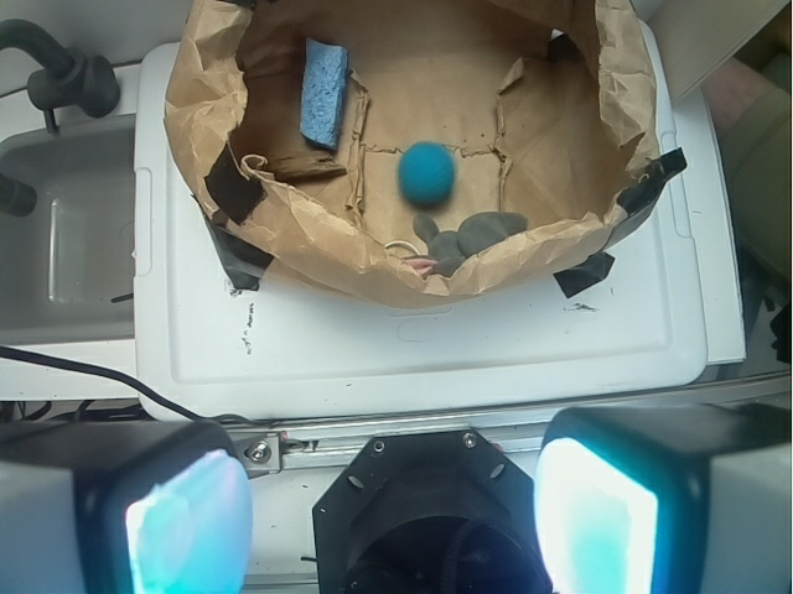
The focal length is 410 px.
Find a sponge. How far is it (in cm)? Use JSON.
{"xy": [325, 93], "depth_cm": 27.5}
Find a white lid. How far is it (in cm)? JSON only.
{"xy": [373, 348], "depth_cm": 29.1}
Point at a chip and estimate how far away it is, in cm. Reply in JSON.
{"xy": [299, 162], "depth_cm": 28.5}
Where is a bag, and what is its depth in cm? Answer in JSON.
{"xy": [324, 248], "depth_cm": 17.3}
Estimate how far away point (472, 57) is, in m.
0.306
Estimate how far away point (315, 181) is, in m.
0.298
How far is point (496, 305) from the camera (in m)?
0.292
